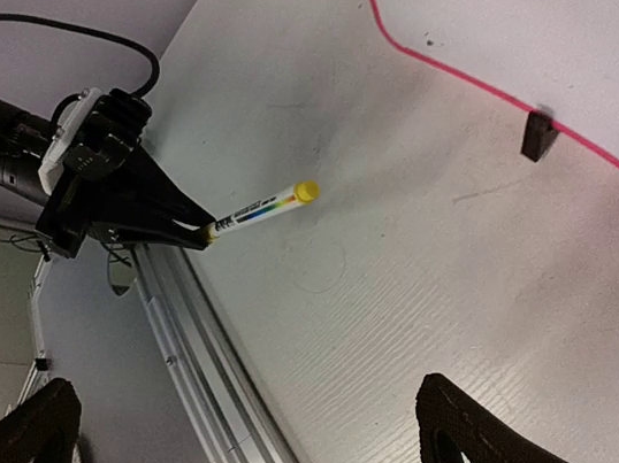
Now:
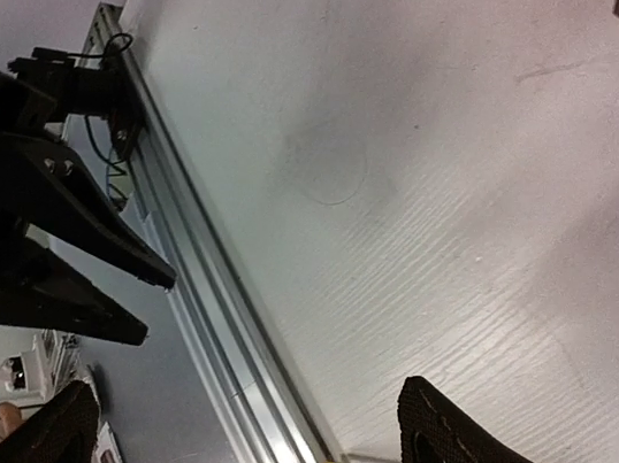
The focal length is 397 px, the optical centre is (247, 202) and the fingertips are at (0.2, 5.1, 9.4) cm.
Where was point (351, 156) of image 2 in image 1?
[333, 256]
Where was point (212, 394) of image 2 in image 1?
[208, 450]
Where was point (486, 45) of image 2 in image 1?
[432, 175]
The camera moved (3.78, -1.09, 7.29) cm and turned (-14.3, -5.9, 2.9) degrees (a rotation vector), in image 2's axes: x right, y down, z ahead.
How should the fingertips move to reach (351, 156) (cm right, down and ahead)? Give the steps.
Match in image 1: (333, 256)
Lens distortion: small
With the camera's turn undone = (333, 256) rotated by (14.3, 5.9, -2.9) degrees = (377, 151)
Shift in x = 377 - 351 = 26 px
Pixels from centre = 377 - 247 = 130 px
Depth = (focal length × move right - pixels from centre × move ahead) / shift = (397 × 3.78 - 130 × 7.29) / 26 = (1500.66 - 947.7) / 26 = 552.96 / 26 = 21.3 cm
Right of the camera ≈ 5.7 cm
Down from the camera ≈ -2.5 cm
From the fingertips = (right, down, depth) - fingertips = (5.7, -2.5, 21.3) - (0.2, 5.1, 9.4) = (5.5, -7.6, 11.9) cm
Would closing now pinch that exact spot? no
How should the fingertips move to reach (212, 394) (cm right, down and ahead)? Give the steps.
Match in image 1: (208, 450)
Lens distortion: too large to triangulate
Depth ≈ 29.9 cm
Right of the camera ≈ -2.9 cm
Down from the camera ≈ 15.7 cm
From the fingertips = (right, down, depth) - fingertips = (-2.9, 15.7, 29.9) - (0.2, 5.1, 9.4) = (-3.1, 10.6, 20.5) cm
Would closing now pinch that exact spot? no
